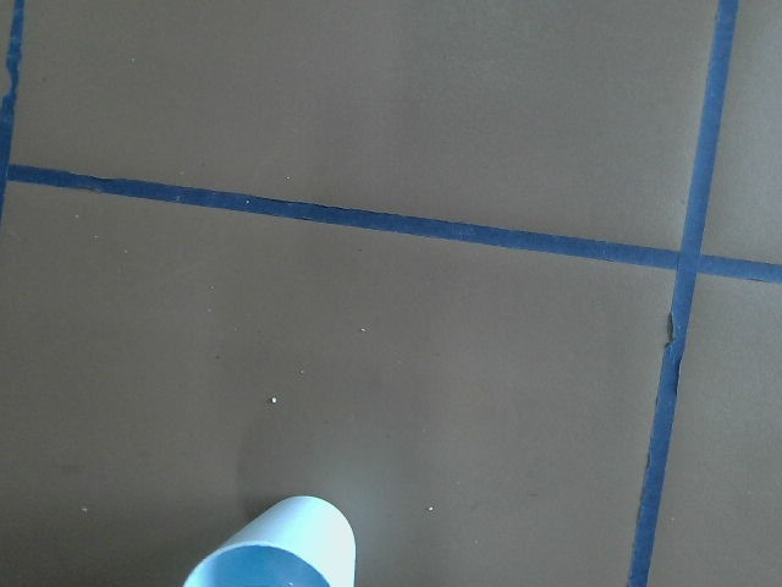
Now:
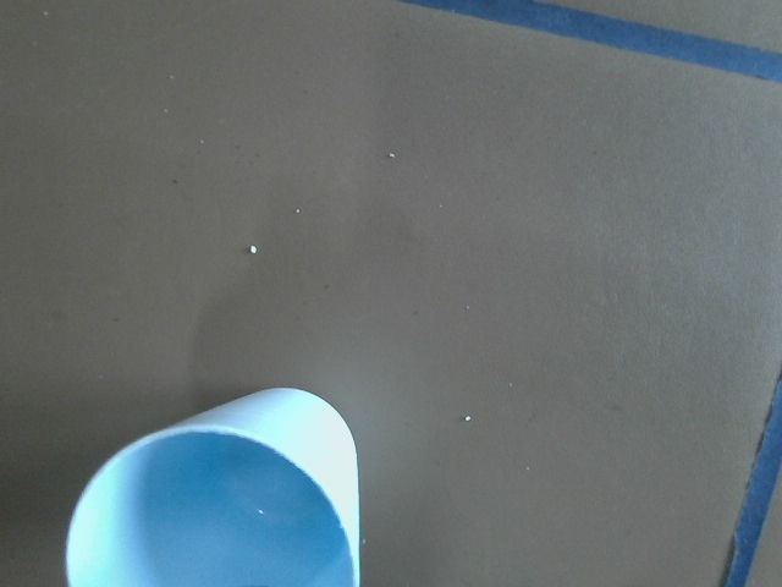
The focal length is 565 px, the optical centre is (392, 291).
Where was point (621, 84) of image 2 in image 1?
[513, 272]
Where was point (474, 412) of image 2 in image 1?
[435, 504]
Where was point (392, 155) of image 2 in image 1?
[363, 330]
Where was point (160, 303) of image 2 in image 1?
[213, 440]
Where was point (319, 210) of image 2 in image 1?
[316, 370]
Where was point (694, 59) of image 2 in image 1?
[561, 252]
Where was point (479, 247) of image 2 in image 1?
[427, 388]
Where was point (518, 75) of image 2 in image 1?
[443, 271]
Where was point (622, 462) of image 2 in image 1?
[542, 533]
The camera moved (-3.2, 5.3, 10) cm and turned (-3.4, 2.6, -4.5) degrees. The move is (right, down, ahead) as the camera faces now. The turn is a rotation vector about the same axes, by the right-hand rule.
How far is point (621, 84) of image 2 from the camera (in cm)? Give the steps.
Same point in image 1: (513, 272)
Lens distortion: small
Corrected for the turn = (513, 272) rotated by (3.4, -2.6, 4.5) degrees = (489, 247)
Shift in y = 247 - 84 = 163 px
Pixels from centre = 247 - 291 = -44 px
Depth = (focal length * move down - pixels from centre * move ahead) / shift = (565 * 5.3 - (-44) * 10) / 163 = (2994.5 - (-440)) / 163 = 3434.5 / 163 = 21.1 cm
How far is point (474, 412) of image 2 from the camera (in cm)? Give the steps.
Same point in image 1: (435, 504)
Lens distortion: small
Corrected for the turn = (435, 504) rotated by (3.4, -2.6, 4.5) degrees = (394, 468)
Shift in x = 394 - 474 = -80 px
Pixels from centre = 394 - 392 = 2 px
Depth = (focal length * move right - pixels from centre * move ahead) / shift = (565 * (-3.2) - 2 * 10) / (-80) = (-1808 - 20) / (-80) = -1828 / (-80) = 22.9 cm
